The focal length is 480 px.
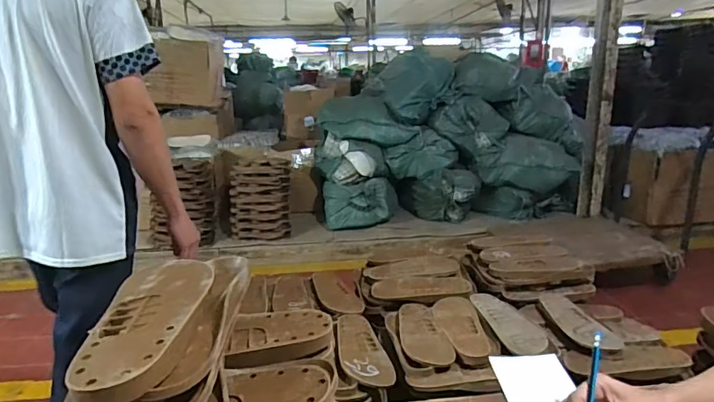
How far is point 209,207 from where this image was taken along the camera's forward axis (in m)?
2.56

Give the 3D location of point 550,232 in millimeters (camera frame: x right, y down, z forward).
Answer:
(1009, 165, 2519)

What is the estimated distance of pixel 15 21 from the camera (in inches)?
34.15

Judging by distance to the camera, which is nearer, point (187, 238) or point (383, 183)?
point (187, 238)

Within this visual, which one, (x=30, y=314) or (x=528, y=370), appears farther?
(x=30, y=314)

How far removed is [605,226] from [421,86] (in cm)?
125.6

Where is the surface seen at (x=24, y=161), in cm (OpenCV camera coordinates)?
(-64.7, -7.7, 94.0)

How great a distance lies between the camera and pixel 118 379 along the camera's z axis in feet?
1.09

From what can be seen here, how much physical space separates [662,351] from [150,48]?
1.23 metres

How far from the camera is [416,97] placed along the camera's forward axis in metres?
2.81

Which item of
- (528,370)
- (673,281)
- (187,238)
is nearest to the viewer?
(528,370)

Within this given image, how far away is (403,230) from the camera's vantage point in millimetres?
2738

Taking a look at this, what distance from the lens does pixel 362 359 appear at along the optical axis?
0.95 meters

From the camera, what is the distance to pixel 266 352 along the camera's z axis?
513 mm

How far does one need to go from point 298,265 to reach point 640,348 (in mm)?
1790

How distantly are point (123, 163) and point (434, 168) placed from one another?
2.05m

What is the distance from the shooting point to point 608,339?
101.6 centimetres

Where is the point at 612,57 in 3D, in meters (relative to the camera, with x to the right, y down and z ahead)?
(1.332, -0.745, 2.513)

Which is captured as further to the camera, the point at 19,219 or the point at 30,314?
the point at 30,314

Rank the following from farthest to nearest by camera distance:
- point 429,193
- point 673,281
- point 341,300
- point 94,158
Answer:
point 429,193 > point 673,281 > point 341,300 > point 94,158

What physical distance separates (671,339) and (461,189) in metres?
1.23

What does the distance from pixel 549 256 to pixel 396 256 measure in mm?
452

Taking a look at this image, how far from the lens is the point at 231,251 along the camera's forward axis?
8.637 ft
